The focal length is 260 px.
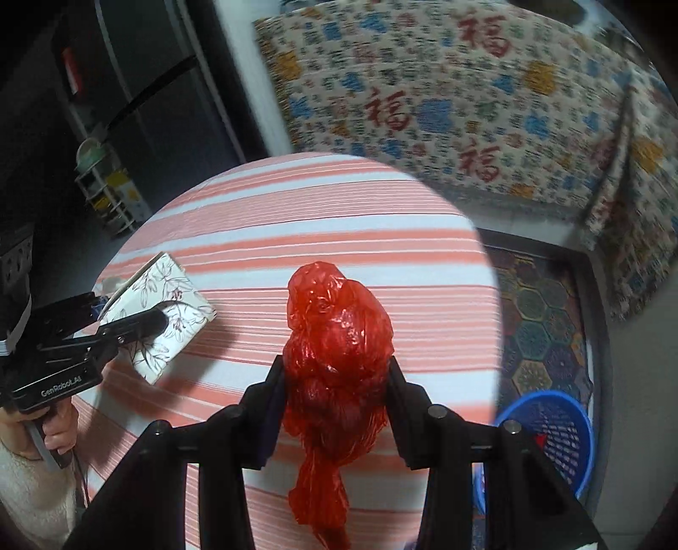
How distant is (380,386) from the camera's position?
98 mm

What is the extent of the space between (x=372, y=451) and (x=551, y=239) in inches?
35.72

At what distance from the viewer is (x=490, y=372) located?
17.6 cm

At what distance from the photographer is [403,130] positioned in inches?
22.04

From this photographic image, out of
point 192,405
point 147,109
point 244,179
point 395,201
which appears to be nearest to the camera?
point 192,405

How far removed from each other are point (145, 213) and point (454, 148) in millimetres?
1742

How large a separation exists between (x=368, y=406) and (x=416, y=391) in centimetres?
2.0

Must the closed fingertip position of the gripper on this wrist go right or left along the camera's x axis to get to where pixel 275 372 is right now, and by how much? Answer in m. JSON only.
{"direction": "left", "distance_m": 0.024}

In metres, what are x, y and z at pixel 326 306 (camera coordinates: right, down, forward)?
(-0.003, 0.005, 0.101)

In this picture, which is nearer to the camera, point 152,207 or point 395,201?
point 395,201

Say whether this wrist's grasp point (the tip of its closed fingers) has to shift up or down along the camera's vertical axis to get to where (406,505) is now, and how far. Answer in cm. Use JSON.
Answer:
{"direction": "down", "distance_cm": 11.3}

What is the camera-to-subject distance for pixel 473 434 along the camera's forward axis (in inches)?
2.46

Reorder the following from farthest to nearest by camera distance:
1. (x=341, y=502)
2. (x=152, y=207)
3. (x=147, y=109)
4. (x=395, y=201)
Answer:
(x=152, y=207) → (x=147, y=109) → (x=395, y=201) → (x=341, y=502)

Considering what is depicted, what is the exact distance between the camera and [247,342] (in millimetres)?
236

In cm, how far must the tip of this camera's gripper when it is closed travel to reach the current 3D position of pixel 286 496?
12.3

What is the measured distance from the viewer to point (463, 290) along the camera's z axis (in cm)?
22.5

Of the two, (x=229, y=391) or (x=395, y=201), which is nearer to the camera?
(x=229, y=391)

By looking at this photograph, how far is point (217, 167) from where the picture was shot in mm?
800

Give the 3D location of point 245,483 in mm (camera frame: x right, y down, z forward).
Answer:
(-70, 152, 157)

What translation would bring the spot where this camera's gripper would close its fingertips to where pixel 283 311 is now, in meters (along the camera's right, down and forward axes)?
(-0.050, -0.018, 0.121)

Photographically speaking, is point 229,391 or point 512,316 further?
point 512,316

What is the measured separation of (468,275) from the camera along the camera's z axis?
0.23 m

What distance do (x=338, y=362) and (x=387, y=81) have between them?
0.65 metres

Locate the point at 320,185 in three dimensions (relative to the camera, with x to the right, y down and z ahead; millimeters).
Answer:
(-21, -164, 377)

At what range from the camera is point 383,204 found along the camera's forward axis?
0.32 metres

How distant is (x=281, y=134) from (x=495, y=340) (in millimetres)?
758

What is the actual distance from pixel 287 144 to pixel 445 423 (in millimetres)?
824
